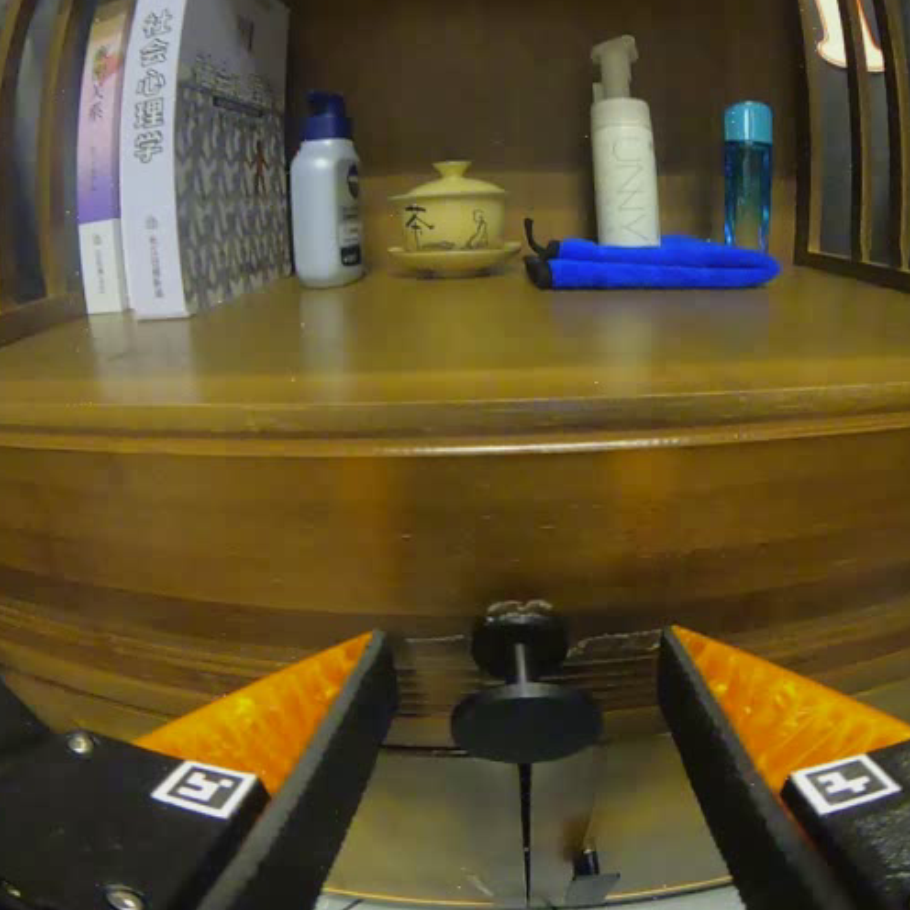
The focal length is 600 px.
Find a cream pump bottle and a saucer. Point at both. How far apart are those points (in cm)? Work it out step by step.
Cream pump bottle: pixel (622, 116), depth ≈ 36.5 cm
Saucer: pixel (443, 263), depth ≈ 35.6 cm
Gap in the image plane ≈ 17.1 cm
Depth gap = 36.5 - 35.6 = 0.9 cm
Distance = √(gap in the image plane² + depth gap²) = √(17.1² + 0.9²) = 17.1 cm
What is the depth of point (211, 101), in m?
0.268
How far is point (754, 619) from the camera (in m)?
0.158
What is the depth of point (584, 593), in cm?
15.1
